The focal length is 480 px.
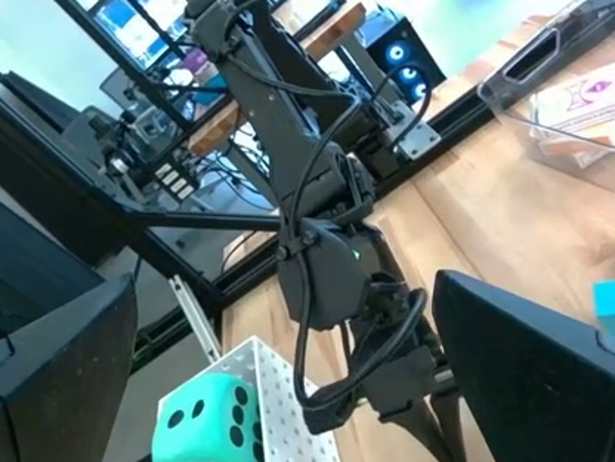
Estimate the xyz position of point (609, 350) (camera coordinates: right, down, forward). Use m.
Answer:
(0.043, 0.017, 0.075)

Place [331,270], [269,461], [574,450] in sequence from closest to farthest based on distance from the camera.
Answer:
[574,450] < [331,270] < [269,461]

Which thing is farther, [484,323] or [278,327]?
[278,327]

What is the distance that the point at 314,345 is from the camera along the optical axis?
0.619 meters

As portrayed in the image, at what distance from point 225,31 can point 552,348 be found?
408 mm

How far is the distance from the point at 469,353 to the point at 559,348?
24 millimetres

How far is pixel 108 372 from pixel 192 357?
73.7 centimetres

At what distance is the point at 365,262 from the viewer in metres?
0.341

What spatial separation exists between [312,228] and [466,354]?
23.7 centimetres

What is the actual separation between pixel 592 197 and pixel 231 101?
1460mm

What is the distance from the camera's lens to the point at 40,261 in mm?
3150

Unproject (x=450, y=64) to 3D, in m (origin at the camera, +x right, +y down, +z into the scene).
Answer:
(0.728, -0.860, 2.552)

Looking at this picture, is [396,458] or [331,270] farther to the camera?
[396,458]

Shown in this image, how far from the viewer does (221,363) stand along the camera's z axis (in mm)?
506

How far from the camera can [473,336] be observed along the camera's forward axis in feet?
0.312

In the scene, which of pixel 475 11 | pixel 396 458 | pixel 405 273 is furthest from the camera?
pixel 475 11

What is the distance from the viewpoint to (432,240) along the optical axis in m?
0.615

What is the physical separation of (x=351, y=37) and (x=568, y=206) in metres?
1.437

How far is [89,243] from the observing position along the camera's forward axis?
11.562 feet

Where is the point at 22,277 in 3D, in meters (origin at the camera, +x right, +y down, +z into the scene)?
(-1.870, 0.309, 2.963)

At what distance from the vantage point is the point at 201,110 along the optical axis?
1.911m

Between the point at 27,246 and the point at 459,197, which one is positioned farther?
the point at 27,246

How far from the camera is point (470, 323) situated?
96mm
